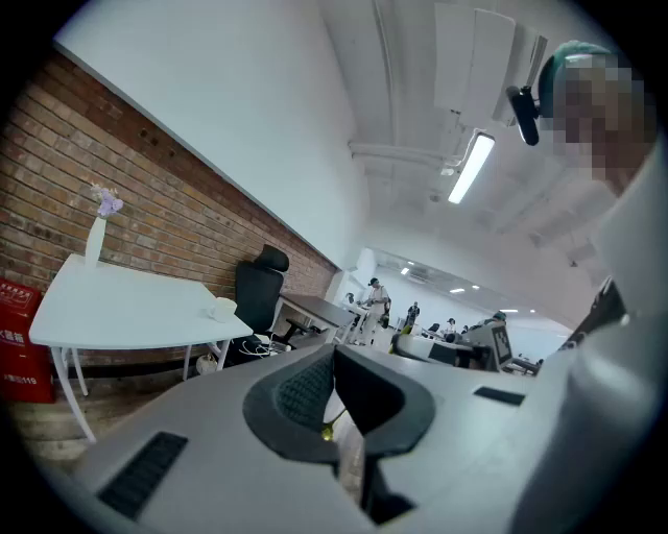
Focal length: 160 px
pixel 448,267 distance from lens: 10 feet
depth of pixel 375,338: 15 feet
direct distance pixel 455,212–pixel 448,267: 4 feet
